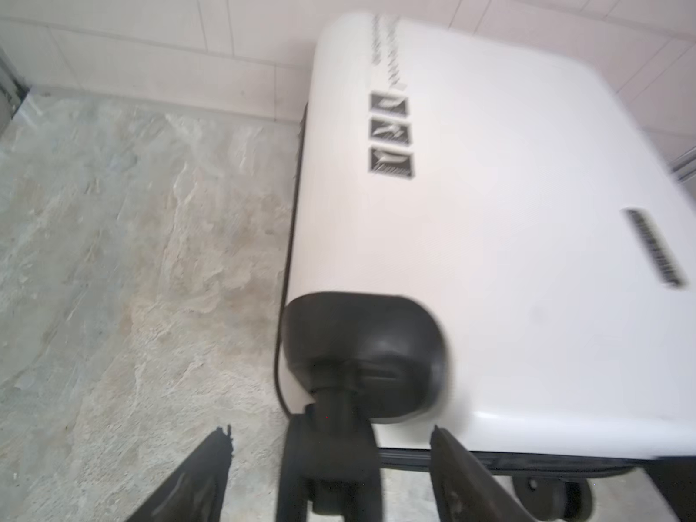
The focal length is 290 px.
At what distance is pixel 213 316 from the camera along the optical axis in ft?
1.080

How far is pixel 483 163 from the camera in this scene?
0.196m

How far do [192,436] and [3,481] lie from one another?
0.516ft

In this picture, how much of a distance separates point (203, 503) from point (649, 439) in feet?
0.618

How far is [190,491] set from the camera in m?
0.062

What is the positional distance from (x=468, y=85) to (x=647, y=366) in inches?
8.02

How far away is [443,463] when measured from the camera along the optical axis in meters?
0.082

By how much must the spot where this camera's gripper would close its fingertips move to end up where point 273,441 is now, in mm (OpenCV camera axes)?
(-70, 118, 198)

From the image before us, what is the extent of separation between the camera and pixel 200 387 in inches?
11.61

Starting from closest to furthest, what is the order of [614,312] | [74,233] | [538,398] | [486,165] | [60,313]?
[538,398]
[614,312]
[486,165]
[60,313]
[74,233]

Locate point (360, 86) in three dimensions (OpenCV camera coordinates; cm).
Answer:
(0.8, -11.6, 21.6)

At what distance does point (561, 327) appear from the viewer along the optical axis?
0.149m

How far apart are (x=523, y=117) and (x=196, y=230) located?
0.362 metres

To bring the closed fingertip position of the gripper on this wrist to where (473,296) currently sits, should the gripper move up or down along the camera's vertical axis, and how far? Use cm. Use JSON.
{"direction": "up", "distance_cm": 3.9}

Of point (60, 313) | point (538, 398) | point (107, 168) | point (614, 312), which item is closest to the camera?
point (538, 398)

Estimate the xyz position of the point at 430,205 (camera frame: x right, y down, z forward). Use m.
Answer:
(0.046, -0.029, 0.170)

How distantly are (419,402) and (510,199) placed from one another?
4.99 inches

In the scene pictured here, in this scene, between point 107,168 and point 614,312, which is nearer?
point 614,312

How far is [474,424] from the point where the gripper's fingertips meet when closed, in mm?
69

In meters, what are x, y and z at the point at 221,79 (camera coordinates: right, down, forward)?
(-0.207, -0.273, 0.473)

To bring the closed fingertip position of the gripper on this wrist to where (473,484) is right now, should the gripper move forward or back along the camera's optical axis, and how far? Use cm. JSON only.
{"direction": "back", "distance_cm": 2.3}

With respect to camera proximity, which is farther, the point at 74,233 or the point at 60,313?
the point at 74,233

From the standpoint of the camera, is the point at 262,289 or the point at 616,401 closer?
the point at 616,401

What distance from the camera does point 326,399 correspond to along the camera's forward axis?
0.419ft

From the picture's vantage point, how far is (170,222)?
0.369 meters

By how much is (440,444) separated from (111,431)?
328 mm

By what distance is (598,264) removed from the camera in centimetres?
17.4
